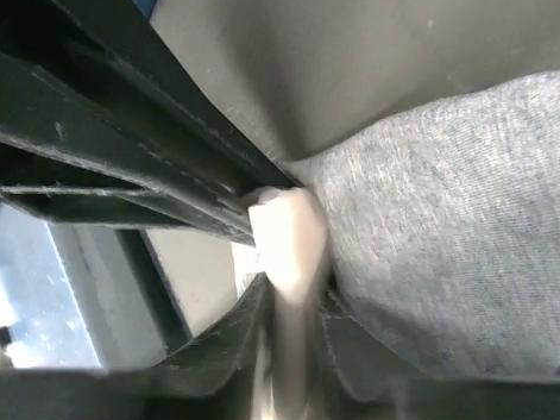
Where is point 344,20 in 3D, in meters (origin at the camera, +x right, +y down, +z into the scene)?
(0.017, -0.050, 0.124)

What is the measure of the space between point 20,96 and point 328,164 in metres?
0.073

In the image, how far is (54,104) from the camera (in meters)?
0.103

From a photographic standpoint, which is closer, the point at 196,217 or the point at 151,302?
the point at 196,217

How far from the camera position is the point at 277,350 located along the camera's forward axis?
130 millimetres

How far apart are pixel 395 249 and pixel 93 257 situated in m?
0.261

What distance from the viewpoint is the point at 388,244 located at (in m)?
0.116

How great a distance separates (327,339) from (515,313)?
0.138ft

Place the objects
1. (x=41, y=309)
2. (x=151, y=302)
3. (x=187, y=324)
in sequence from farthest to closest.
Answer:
(x=41, y=309), (x=151, y=302), (x=187, y=324)

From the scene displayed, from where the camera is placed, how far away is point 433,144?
3.90 inches

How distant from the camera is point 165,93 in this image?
0.118m

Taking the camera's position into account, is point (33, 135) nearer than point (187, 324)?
Yes

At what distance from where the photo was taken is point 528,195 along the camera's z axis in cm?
8.6

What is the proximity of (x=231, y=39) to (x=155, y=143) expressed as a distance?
0.063 metres

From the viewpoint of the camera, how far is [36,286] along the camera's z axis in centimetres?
47.6

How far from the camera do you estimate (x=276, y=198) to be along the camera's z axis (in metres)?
0.128

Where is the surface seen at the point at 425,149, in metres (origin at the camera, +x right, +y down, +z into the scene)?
(0.032, -0.013, 0.101)

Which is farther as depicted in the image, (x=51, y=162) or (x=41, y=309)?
(x=41, y=309)

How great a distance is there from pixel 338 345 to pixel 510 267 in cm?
4.0

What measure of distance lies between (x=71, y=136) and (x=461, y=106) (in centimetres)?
8.4

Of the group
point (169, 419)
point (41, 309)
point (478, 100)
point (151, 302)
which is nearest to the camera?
point (169, 419)

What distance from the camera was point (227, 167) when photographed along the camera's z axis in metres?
0.131

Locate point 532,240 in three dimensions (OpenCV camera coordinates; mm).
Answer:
(50, 6, 89)
